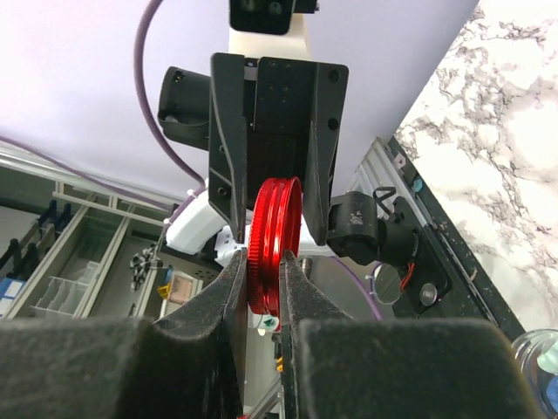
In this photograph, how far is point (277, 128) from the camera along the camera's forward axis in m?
0.23

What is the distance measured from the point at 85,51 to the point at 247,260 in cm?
62.7

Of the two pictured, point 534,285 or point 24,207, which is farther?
point 24,207

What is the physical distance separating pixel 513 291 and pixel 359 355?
402mm

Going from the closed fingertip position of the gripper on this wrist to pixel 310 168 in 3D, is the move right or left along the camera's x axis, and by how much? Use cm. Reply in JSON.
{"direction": "right", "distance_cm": 2.4}

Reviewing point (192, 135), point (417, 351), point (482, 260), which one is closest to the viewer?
point (417, 351)

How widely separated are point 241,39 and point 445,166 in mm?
386

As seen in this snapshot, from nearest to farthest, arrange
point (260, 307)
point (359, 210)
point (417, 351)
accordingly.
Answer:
point (417, 351) < point (260, 307) < point (359, 210)

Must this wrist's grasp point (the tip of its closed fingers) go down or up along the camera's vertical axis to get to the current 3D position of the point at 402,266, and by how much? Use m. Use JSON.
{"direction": "down", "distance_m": 0.062}

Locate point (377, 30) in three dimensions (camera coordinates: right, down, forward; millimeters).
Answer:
(166, -316, 590)

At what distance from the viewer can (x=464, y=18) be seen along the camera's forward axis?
1.905ft

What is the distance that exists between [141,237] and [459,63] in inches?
105.24

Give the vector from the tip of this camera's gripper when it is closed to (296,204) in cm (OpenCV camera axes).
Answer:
(1.2, -2.3, 1.0)

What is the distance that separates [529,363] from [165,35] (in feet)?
2.11

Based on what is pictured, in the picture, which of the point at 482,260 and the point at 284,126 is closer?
the point at 284,126

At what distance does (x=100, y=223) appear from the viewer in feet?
8.86

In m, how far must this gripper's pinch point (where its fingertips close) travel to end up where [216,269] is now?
0.42

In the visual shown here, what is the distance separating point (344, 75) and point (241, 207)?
0.11m

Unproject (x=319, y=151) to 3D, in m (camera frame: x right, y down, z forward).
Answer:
(0.023, -0.036, 0.207)

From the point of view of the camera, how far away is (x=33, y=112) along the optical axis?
0.65 metres

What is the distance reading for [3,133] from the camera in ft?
2.25

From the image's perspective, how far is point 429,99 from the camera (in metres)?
0.59

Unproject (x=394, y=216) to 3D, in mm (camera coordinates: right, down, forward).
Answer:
(189, 8, 573)

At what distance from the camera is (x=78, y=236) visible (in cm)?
254.3

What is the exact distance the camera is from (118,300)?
7.928 feet

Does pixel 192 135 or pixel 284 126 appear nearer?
pixel 284 126

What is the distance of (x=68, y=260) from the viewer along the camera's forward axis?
2.46 m
